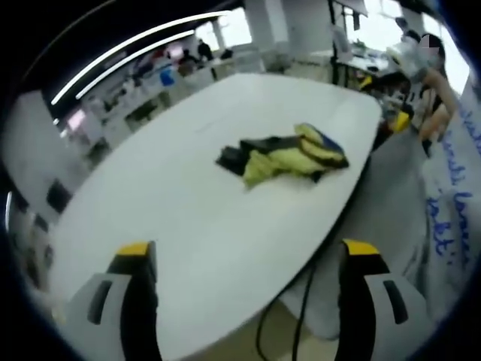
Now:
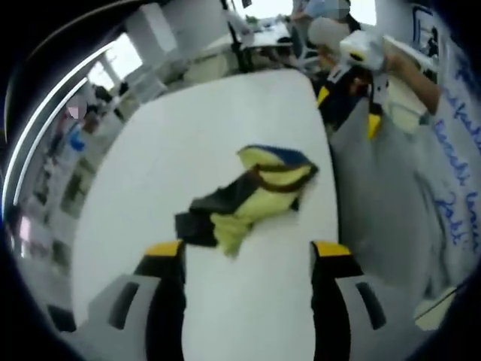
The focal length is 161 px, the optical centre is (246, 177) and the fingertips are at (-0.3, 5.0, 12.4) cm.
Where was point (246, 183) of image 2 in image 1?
[288, 140]
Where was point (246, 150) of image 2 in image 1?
[302, 125]
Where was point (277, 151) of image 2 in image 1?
[323, 136]
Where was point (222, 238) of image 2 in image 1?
[250, 170]
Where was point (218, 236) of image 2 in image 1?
[247, 167]
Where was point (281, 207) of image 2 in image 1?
[304, 167]
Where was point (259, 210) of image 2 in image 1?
[288, 161]
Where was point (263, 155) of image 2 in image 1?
[311, 132]
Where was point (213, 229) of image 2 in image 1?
[247, 161]
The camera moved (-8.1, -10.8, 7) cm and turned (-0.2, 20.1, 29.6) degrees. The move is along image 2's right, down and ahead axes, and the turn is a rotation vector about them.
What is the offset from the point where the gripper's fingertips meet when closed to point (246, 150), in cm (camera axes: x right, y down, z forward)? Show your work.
In image 1: (302, 125)
Lens distortion: too large to triangulate
Estimated depth ≈ 35.6 cm
Right of the camera = (x − centre x) × depth / focal length = (246 − 246) × 35.6 / 161 = 0.0 cm
Down from the camera = (y − centre y) × depth / focal length = (150 − 177) × 35.6 / 161 = -6.0 cm
From the fingertips = (right, down, depth) − fingertips = (0.0, -6.0, 35.6) − (-0.3, 5.0, 12.4) = (0.3, -11.0, 23.2) cm
Between the fingers? no
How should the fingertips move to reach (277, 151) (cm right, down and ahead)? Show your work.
In image 1: (323, 136)
Lens distortion: too large to triangulate
Estimated depth ≈ 35.7 cm
Right of the camera ≈ 7.1 cm
Down from the camera ≈ -5.8 cm
From the fingertips = (right, down, depth) − fingertips = (7.1, -5.8, 35.7) − (-0.3, 5.0, 12.4) = (7.4, -10.8, 23.3) cm
Between the fingers? no
